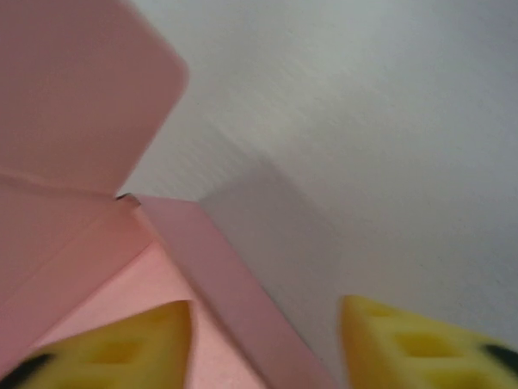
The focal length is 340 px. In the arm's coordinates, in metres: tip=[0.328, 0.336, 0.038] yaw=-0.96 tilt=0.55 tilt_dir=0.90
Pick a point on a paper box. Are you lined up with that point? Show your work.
Paper box: at (147, 250)
Where the gripper would land: (264, 306)
Error right in the picture ≈ -0.044 m
Error up in the picture ≈ 0.014 m
Picture right, in the arm's axes = (cos(yaw), sin(yaw)) = (cos(-0.96), sin(-0.96)) = (0.574, -0.819)
Picture up, in the arm's axes = (-sin(yaw), cos(yaw)) = (0.819, 0.574)
Move = error right × picture right + error up × picture up = -0.044 × (0.574, -0.819) + 0.014 × (0.819, 0.574) = (-0.014, 0.044) m
New position = tip + move = (0.328, 0.336) + (-0.014, 0.044) = (0.314, 0.380) m
Length of the move = √((-0.014)² + 0.044²) = 0.046 m
Lined up (within 0.02 m)? 0.046 ≥ 0.02, so no
